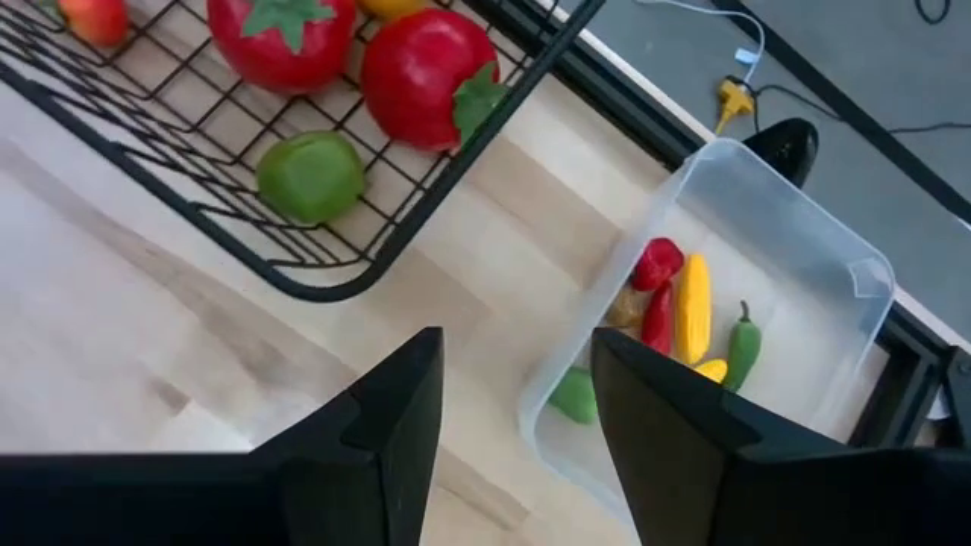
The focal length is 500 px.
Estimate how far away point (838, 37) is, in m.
1.55
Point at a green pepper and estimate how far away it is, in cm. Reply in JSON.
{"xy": [747, 335], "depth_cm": 29.0}
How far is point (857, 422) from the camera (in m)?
0.31
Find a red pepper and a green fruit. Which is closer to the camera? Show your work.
Red pepper: at (662, 258), depth ≈ 27.9 cm
Green fruit: at (308, 169), depth ≈ 23.3 cm
Compare the depths: 23.3 < 27.9
Closer to the camera: green fruit
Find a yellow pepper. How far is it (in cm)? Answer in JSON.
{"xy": [692, 325], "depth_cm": 28.3}
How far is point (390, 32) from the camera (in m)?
0.23
